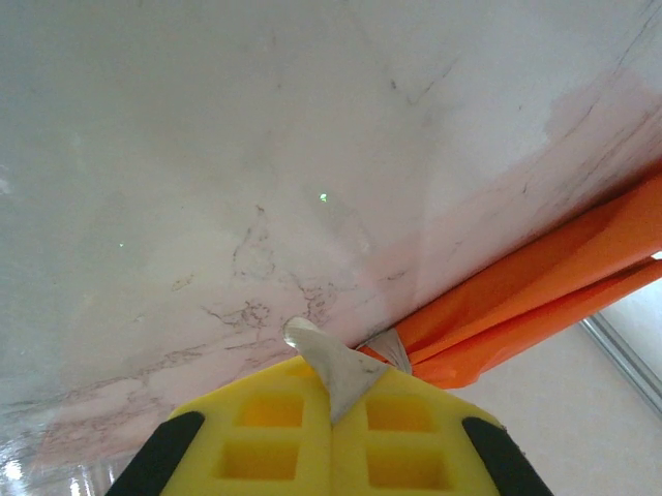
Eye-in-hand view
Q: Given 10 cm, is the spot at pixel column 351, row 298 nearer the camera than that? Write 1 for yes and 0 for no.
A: 0
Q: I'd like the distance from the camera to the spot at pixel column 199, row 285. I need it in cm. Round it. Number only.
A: 10
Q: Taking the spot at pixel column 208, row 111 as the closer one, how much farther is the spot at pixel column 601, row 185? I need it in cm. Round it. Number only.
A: 21
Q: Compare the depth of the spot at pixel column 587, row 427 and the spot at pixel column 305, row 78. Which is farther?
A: spot at pixel column 587, row 427
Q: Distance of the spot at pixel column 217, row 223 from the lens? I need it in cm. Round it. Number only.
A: 9
